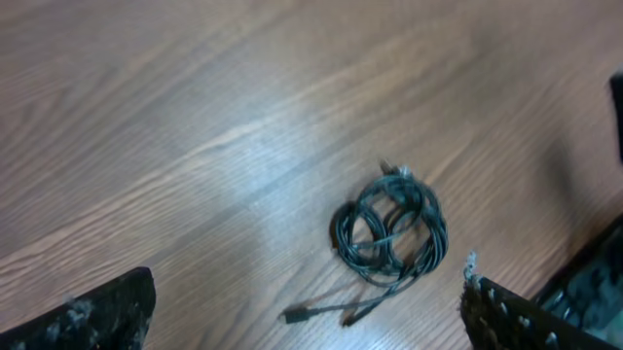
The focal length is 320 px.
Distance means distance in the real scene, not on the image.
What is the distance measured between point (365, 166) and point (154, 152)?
234 mm

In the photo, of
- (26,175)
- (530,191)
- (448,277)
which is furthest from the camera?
(530,191)

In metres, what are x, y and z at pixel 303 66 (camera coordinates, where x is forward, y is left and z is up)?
(0.379, 0.011, 0.131)

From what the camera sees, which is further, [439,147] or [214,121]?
[439,147]

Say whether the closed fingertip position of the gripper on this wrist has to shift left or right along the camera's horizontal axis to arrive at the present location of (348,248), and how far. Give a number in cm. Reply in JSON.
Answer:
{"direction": "right", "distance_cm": 4.1}

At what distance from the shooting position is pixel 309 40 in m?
0.39

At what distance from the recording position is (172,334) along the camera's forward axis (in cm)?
31.0

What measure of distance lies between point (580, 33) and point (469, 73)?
21.7 centimetres

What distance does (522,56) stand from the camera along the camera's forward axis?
448 millimetres

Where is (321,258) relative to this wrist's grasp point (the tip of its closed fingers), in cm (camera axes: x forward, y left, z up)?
(25.4, -1.1, -5.8)

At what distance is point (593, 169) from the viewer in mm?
444

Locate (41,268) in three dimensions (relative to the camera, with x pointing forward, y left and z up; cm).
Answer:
(29.6, 25.7, -8.9)

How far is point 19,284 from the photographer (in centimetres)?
29.1

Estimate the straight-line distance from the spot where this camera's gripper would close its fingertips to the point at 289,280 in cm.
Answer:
25.8

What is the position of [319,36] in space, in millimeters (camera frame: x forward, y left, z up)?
(389, -9, 172)

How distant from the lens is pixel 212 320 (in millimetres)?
319

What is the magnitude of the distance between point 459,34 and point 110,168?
0.46 meters

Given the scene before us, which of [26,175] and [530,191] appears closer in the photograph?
[26,175]

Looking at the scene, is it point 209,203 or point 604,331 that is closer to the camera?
point 209,203

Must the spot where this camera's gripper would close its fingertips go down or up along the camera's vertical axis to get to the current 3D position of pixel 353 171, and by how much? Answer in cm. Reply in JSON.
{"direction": "up", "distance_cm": 3.8}

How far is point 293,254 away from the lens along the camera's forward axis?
0.34 meters

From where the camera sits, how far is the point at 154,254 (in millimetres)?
317

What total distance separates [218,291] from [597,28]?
0.66 meters

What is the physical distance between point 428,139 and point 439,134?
0.02m

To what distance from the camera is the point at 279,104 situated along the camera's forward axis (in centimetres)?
36.6

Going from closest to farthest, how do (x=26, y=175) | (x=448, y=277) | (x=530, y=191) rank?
(x=26, y=175), (x=448, y=277), (x=530, y=191)

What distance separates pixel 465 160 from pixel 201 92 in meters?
0.33
